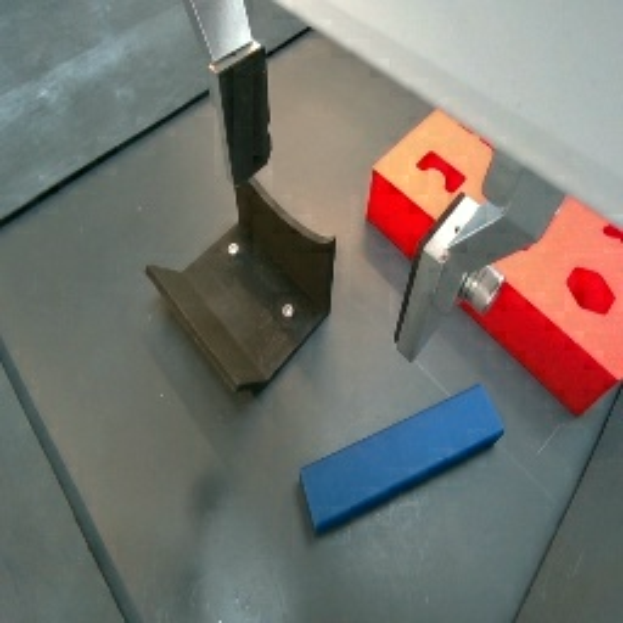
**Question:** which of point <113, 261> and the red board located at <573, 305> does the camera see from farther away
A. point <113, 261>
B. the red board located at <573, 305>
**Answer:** A

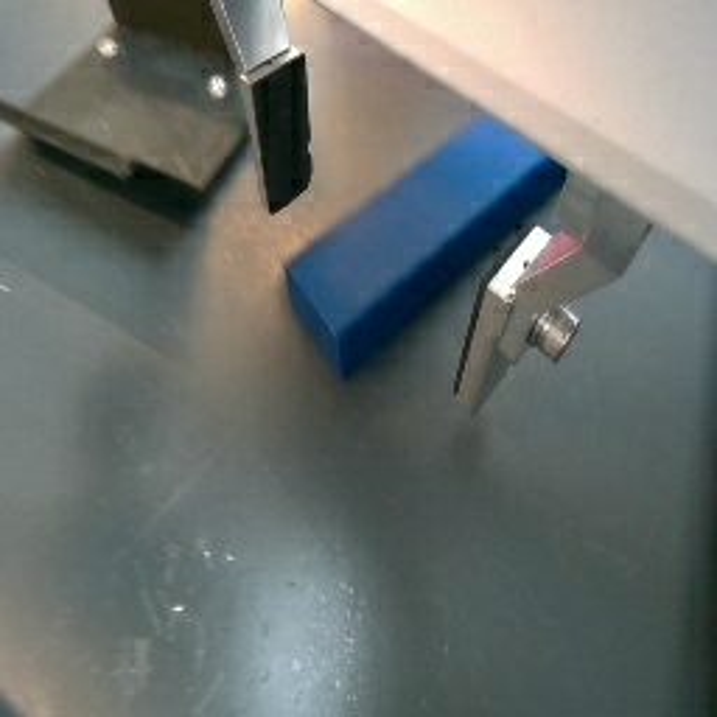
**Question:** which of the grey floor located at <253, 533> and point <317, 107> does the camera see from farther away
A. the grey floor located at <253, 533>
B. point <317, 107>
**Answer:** B

